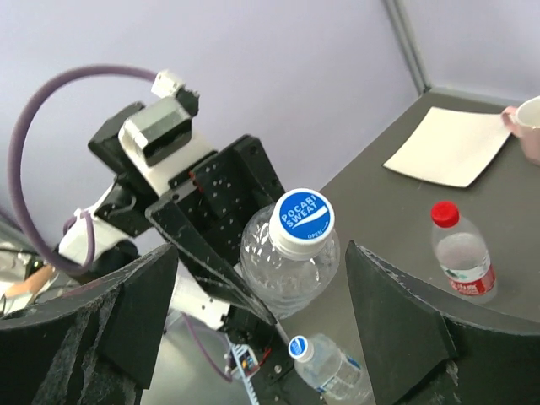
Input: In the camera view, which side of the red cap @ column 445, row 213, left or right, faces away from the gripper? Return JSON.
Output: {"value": "right"}
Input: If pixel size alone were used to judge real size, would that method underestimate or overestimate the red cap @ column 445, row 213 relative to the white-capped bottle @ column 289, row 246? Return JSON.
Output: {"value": "underestimate"}
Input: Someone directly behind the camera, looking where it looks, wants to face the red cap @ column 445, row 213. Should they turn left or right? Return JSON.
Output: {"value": "right"}
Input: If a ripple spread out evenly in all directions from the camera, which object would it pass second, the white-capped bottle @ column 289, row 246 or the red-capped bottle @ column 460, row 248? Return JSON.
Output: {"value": "the red-capped bottle"}
